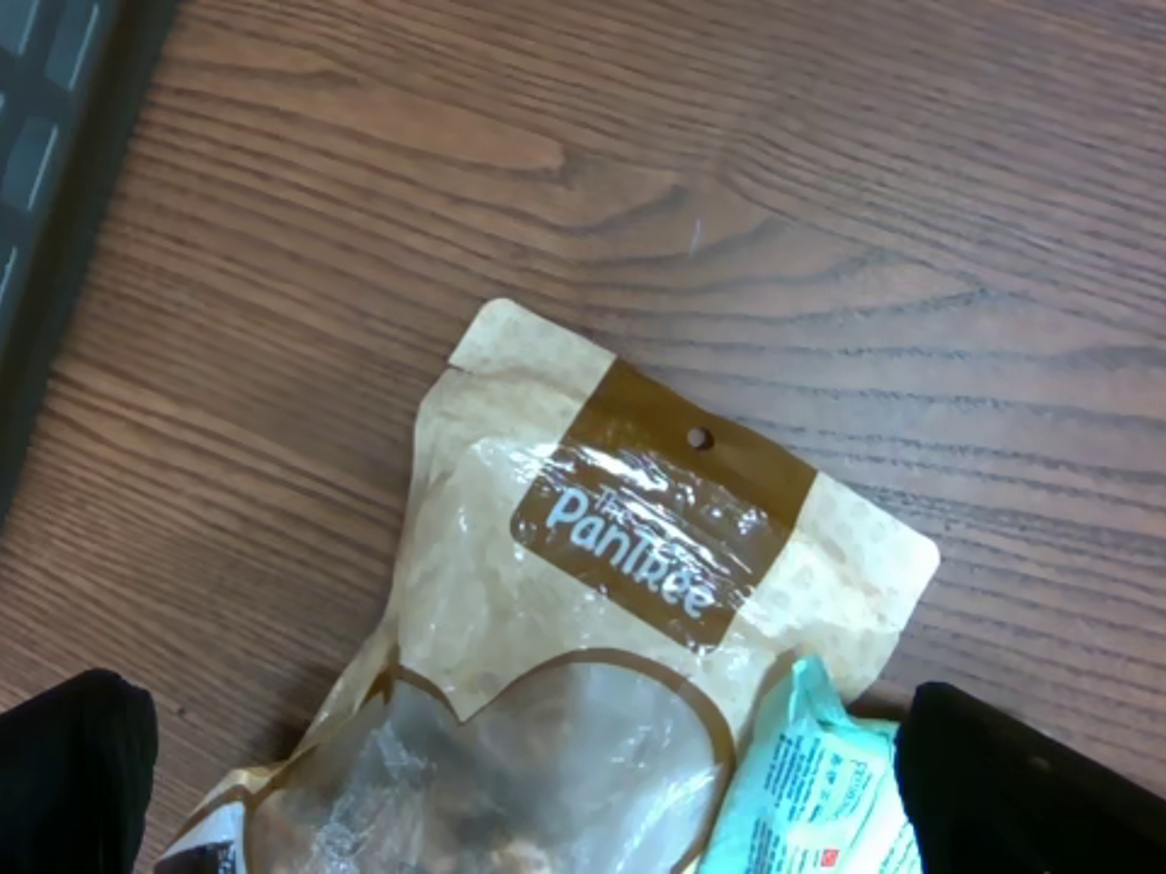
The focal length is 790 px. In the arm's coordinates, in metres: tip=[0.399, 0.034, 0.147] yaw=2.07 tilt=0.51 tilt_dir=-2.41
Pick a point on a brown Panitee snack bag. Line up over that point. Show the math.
Brown Panitee snack bag: pixel (637, 559)
Spot straight below the gripper: (573, 577)
Gap right in the picture ≈ 0.019 m
Gap up in the picture ≈ 0.005 m
Picture right, in the arm's axes = (cos(yaw), sin(yaw)) = (cos(2.07), sin(2.07)) = (-0.479, 0.878)
Picture up, in the arm's axes = (-sin(yaw), cos(yaw)) = (-0.878, -0.479)
Move = gap right × picture right + gap up × picture up = 0.019 × (-0.479, 0.878) + 0.005 × (-0.878, -0.479) = (-0.013, 0.014) m
New position = tip + move = (0.399, 0.034) + (-0.013, 0.014) = (0.386, 0.048) m
Distance to move = √((-0.013)² + 0.014²) = 0.019 m
Lined up to begin with (within 0.02 m)? 0.019 < 0.02, so yes
